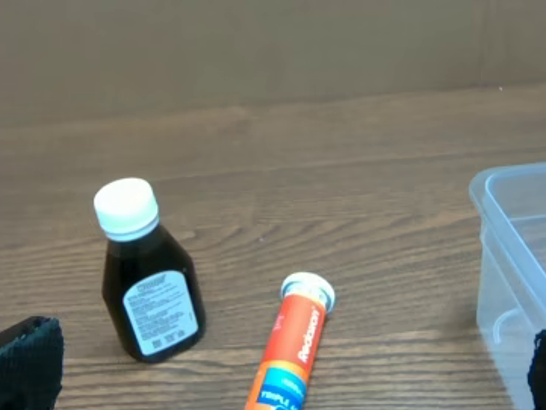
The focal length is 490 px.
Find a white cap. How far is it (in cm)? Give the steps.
Location: (127, 208)
Edge pixels: (117, 180), (136, 237)
Size in pixels = sqrt((136 - 117)^2 + (237 - 180)^2) = 60 px
Physical size: about 3.3 cm
Distance from the camera = focal length * physical size / size in pixels = 490 * 3.3 / 60 = 26.9 cm
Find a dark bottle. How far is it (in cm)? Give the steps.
Location: (150, 285)
Edge pixels: (103, 284), (185, 252)
Size in pixels = sqrt((185 - 103)^2 + (284 - 252)^2) = 88 px
Physical size: about 4.6 cm
Distance from the camera = focal length * physical size / size in pixels = 490 * 4.6 / 88 = 25.6 cm
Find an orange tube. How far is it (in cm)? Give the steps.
Location: (279, 392)
Edge pixels: (263, 354), (311, 369)
Size in pixels = sqrt((311 - 263)^2 + (369 - 354)^2) = 50 px
Physical size: about 2.6 cm
Distance from the camera = focal length * physical size / size in pixels = 490 * 2.6 / 50 = 25.5 cm
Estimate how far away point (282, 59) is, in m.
0.59
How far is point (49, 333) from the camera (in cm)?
9.1
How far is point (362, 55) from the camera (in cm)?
58.5
